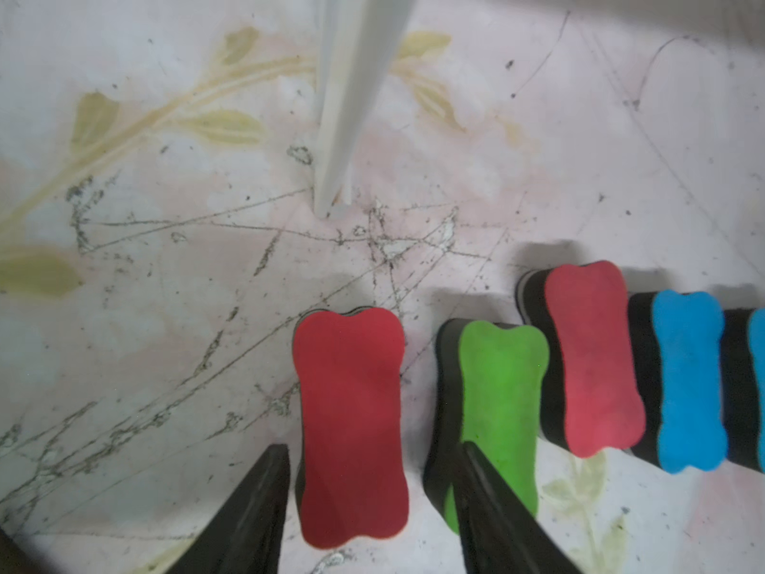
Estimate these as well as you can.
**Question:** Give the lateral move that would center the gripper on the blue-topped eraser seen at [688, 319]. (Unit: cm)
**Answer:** 13.6 cm to the right

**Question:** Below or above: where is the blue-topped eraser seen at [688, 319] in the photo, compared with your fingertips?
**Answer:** above

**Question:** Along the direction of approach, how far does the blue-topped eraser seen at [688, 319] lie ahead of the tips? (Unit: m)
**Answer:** 0.053 m

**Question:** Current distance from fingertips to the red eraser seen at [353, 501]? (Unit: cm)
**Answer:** 2.0 cm

